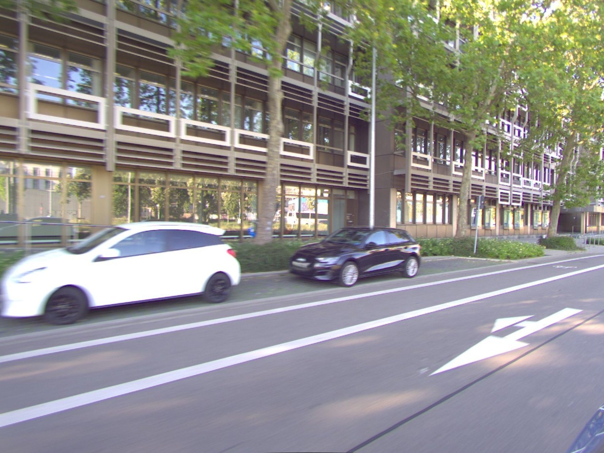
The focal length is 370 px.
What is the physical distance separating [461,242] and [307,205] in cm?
1271

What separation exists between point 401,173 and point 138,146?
14.7 m

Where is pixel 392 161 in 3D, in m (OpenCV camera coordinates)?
(5.41, -3.71, 22.14)

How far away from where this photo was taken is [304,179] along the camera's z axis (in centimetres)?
1971

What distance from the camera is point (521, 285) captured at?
9.16m

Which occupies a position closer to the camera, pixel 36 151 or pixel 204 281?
pixel 204 281

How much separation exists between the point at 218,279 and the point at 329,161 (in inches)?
634

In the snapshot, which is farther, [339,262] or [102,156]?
[102,156]

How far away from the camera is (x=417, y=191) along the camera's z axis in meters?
24.0

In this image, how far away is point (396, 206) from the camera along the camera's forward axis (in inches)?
1044

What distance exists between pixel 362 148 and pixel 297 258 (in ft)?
52.4

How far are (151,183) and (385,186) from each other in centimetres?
1308

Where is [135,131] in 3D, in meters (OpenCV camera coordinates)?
(-6.74, -3.69, 15.33)

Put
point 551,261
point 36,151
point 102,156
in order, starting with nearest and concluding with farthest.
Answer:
1. point 36,151
2. point 102,156
3. point 551,261

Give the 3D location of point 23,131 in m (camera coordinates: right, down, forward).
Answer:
(-9.49, -3.12, 12.99)

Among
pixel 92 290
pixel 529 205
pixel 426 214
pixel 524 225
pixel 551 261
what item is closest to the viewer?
pixel 92 290

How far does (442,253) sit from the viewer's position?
16.9 meters

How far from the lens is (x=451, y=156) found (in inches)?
971

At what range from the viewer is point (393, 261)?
33.5 feet

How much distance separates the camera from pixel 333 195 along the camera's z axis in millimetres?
22695

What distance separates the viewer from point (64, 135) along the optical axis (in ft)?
45.3

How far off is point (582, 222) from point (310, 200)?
45.3 metres

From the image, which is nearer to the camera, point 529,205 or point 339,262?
point 339,262
